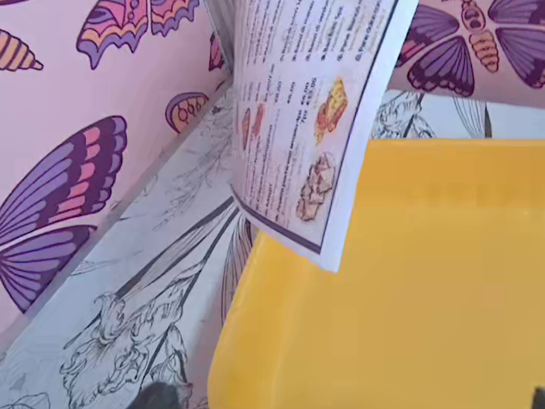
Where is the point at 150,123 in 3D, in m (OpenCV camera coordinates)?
(-0.142, -0.096, 0.655)

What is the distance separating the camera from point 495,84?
0.578 metres

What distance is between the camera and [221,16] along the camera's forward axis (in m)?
0.708

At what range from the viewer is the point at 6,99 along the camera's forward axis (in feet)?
1.692

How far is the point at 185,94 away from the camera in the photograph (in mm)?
693

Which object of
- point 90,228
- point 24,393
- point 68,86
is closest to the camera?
point 24,393

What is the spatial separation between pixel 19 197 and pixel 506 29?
519mm

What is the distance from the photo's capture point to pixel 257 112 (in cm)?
27.2

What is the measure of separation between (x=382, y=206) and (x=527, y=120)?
188mm

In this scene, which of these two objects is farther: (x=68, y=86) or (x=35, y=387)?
(x=68, y=86)

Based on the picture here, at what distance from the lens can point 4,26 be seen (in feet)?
1.633

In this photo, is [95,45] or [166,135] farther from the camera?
[166,135]

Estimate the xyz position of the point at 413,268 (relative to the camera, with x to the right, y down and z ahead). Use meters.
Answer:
(0.121, 0.049, 0.444)

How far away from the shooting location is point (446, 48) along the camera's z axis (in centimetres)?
57.9

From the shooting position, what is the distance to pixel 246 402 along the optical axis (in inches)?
15.00

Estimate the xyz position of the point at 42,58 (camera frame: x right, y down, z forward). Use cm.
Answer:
(-21.8, -13.6, 53.2)

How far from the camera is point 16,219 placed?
549 mm

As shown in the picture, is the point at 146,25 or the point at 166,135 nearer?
the point at 146,25

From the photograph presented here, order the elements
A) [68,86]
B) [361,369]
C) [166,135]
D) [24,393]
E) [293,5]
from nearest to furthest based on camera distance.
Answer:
1. [293,5]
2. [361,369]
3. [24,393]
4. [68,86]
5. [166,135]

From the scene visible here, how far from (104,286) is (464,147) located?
13.99 inches

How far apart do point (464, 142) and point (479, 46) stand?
19.4 cm

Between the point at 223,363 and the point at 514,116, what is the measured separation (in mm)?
374

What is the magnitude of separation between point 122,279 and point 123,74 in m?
0.214
